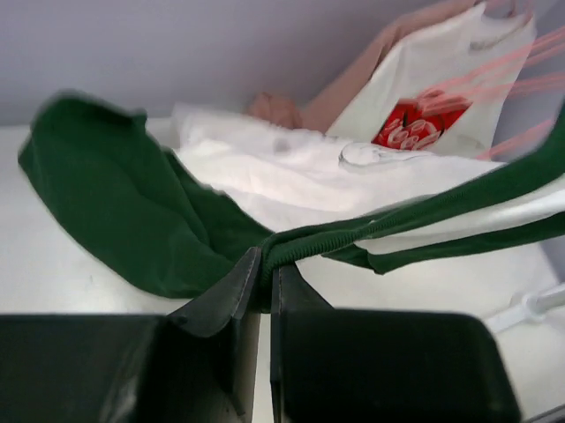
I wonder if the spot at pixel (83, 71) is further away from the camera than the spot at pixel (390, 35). yes
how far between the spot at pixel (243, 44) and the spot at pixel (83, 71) Around 27.6cm, point to point.
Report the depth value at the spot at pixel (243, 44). Maybe 60.5cm.
